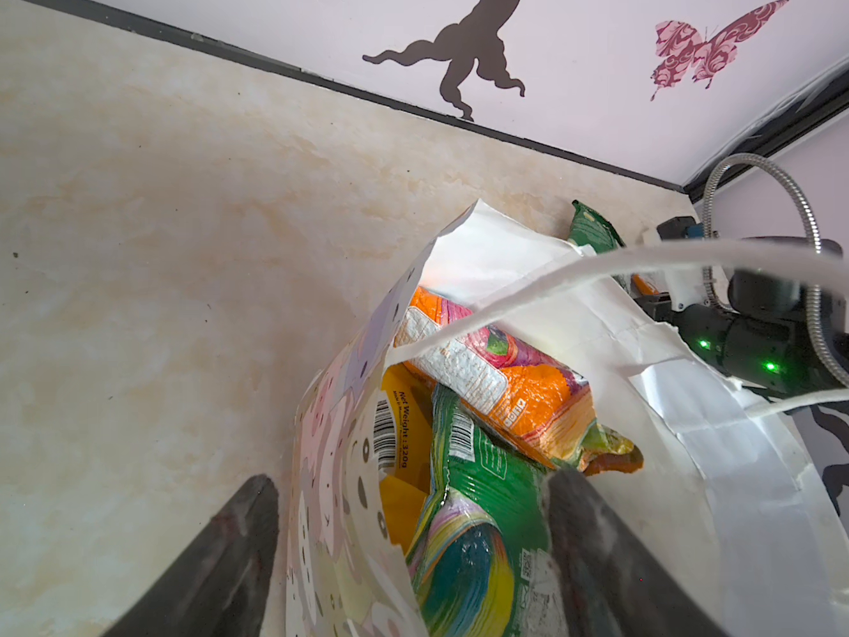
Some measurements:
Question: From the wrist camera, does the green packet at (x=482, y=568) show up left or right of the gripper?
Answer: Right

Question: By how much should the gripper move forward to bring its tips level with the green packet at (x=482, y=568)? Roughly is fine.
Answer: 0.05 m

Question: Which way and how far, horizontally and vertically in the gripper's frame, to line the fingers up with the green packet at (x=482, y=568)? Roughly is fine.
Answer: Right 0.03 m, down 0.12 m

